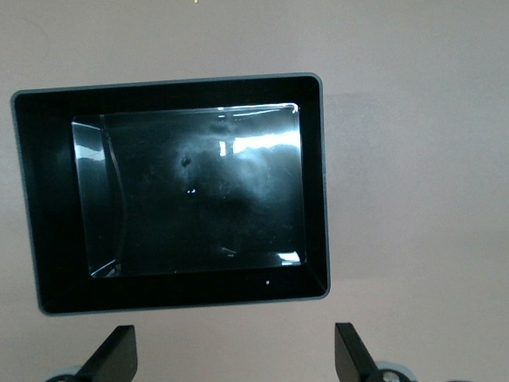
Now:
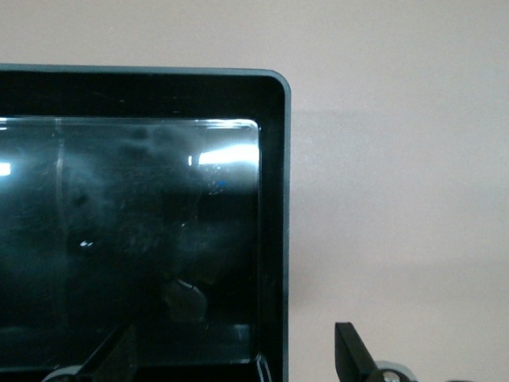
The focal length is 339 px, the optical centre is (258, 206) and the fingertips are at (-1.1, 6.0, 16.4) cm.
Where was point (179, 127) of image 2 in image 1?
[246, 110]
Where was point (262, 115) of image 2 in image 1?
[301, 100]
